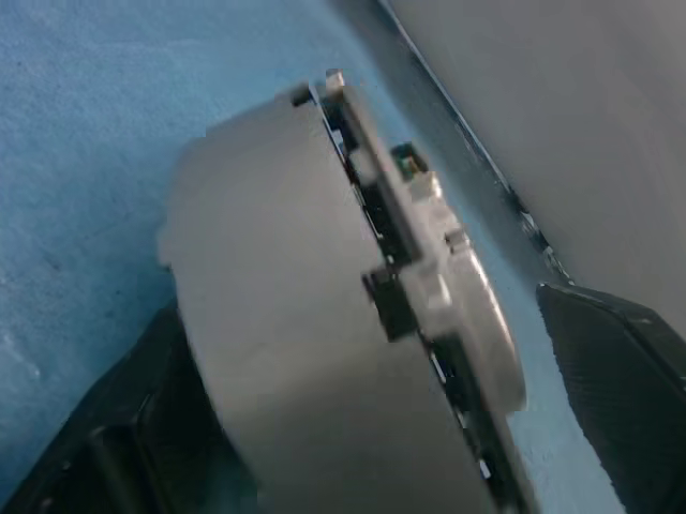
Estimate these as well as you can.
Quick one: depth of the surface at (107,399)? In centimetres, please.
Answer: around 6.4 cm
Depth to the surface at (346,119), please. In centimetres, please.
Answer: around 8.0 cm
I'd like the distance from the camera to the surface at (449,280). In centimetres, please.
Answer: around 6.6 cm
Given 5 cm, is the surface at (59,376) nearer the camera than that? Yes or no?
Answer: no
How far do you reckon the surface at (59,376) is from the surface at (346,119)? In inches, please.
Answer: around 3.0 in
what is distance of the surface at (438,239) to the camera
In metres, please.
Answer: around 0.069 m
